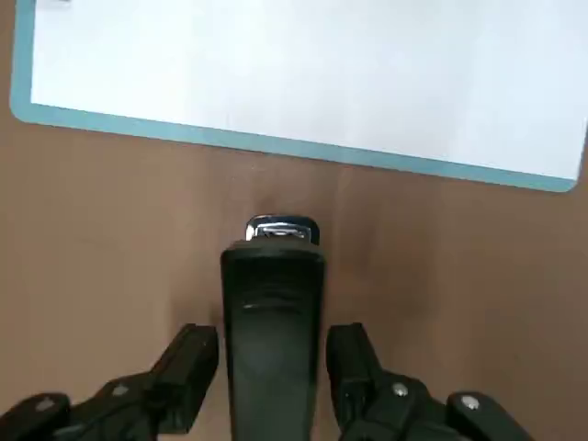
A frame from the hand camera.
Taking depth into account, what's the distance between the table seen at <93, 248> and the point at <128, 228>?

2.3 cm

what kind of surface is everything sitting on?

it's a plain, smooth brown surface, probably a tabletop.

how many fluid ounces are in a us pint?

there are 16 us fluid ounces in a us pint.

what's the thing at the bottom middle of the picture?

it looks like a black stapler with a shiny metal tip.

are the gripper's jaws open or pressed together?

they're open, with a gap between them.

